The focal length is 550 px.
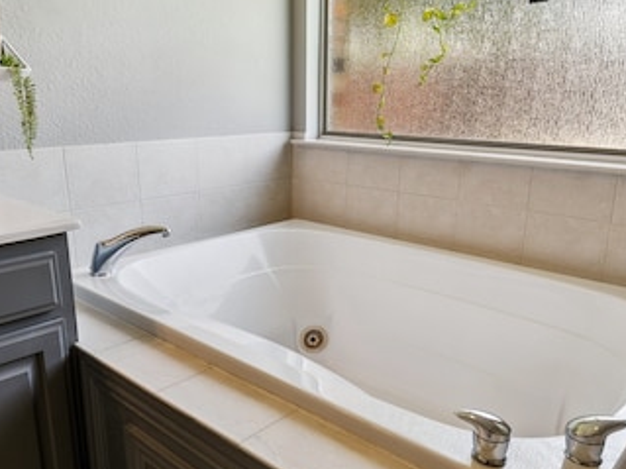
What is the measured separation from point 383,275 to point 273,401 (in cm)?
95

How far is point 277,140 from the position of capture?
7.69 feet

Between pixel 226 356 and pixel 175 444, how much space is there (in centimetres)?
20

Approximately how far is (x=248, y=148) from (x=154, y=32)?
0.56m

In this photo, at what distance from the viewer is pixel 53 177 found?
170cm

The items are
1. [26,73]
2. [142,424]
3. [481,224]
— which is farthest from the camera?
[481,224]

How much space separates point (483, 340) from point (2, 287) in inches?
52.0

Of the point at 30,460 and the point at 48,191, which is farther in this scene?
the point at 48,191

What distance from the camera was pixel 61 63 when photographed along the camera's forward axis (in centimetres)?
166

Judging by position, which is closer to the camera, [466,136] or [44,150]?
[44,150]

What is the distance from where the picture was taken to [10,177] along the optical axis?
1.61 metres

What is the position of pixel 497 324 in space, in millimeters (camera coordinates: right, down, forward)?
(566, 278, 1694)

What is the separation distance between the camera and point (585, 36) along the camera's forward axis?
1.69 meters

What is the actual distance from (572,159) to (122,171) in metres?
1.45

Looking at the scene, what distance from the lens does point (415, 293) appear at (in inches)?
74.1

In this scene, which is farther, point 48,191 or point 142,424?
point 48,191

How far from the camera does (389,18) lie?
208cm

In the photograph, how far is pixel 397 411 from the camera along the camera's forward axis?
100cm

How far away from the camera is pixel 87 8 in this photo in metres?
1.68

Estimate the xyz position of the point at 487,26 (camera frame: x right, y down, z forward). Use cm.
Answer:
(59, -70, 187)

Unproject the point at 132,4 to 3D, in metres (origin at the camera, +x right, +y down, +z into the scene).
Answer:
(-0.58, -0.74, 1.79)

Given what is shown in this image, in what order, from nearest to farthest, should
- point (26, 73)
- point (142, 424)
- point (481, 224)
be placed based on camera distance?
point (142, 424)
point (26, 73)
point (481, 224)

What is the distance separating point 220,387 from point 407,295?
915 mm
